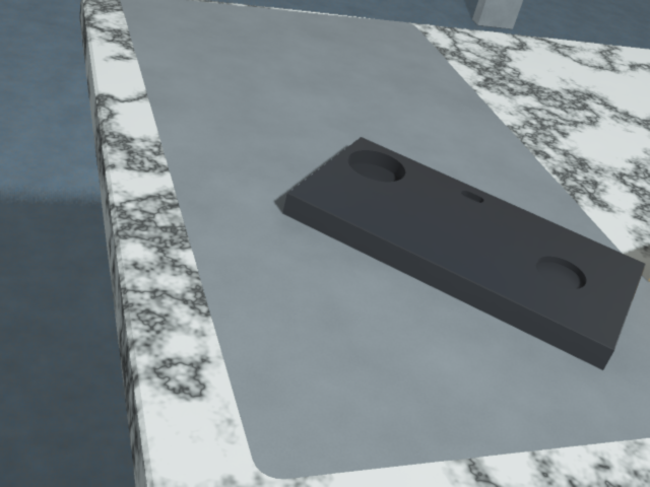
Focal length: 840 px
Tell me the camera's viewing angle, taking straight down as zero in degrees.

about 56 deg

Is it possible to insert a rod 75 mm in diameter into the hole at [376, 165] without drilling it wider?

no

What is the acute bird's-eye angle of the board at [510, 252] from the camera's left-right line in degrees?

about 28 deg

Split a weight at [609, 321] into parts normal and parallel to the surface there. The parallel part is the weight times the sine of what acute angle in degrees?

about 0 deg

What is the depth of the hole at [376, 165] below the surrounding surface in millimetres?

about 9 mm

